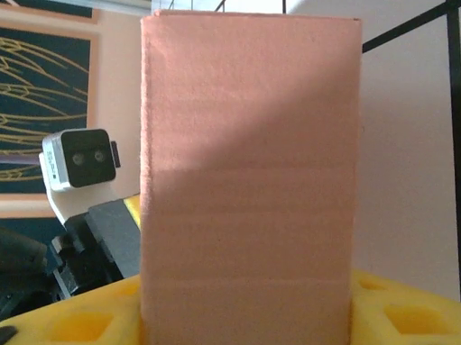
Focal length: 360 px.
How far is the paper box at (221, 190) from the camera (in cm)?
6.9
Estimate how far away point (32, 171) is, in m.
0.651
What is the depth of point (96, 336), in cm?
7.0
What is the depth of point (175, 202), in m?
0.068
